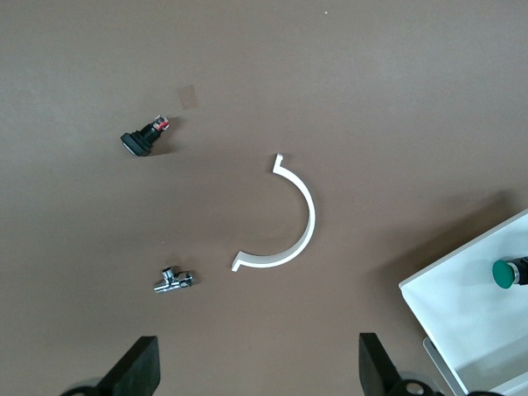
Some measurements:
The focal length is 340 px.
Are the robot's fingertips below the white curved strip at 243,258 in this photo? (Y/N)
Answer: Y
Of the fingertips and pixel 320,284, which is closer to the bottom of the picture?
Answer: the fingertips
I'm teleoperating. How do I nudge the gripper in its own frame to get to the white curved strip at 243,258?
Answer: left 5.1 cm, down 4.0 cm, forward 36.3 cm
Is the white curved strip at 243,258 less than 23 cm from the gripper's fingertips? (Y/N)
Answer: N
